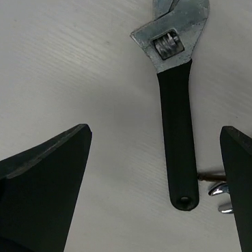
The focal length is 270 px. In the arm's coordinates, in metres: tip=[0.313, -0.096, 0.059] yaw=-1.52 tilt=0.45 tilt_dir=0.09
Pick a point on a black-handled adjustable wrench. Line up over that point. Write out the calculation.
Black-handled adjustable wrench: pixel (177, 104)
Where the gripper would land: (158, 99)
Error right in the image ~ 0.013 m
Error up in the image ~ 0.001 m
Image right, in the arm's axes = (cos(yaw), sin(yaw)) = (cos(-1.52), sin(-1.52)) = (0.051, -0.999)
Image up, in the arm's axes = (-sin(yaw), cos(yaw)) = (0.999, 0.051)
Move = error right * image right + error up * image up = 0.013 * (0.051, -0.999) + 0.001 * (0.999, 0.051) = (0.002, -0.013) m
Target = tip + move = (0.313, -0.096) + (0.002, -0.013) = (0.315, -0.109) m
Distance to move = sqrt(0.002**2 + (-0.013)**2) = 0.013 m
Lined up to begin with (within 0.02 m)? 0.013 < 0.02, so yes
